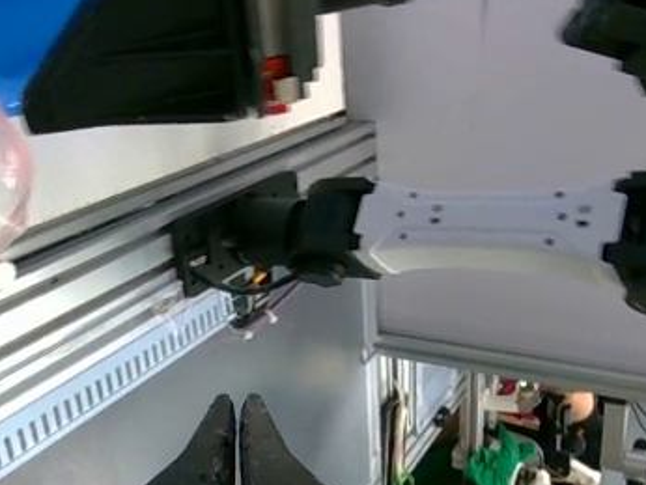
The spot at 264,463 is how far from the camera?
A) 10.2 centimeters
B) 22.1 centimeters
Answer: A
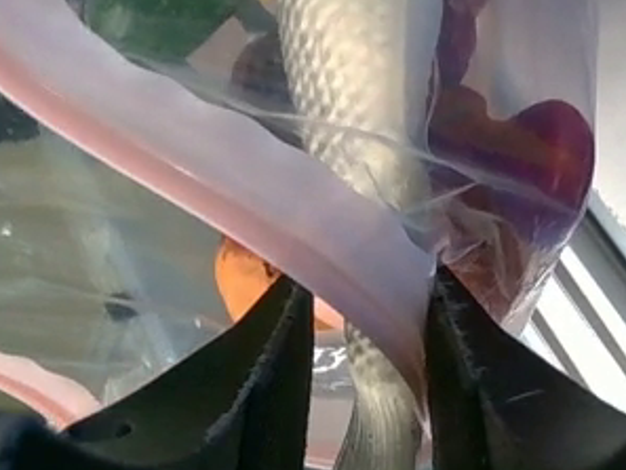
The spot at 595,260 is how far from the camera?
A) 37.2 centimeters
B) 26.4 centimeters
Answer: A
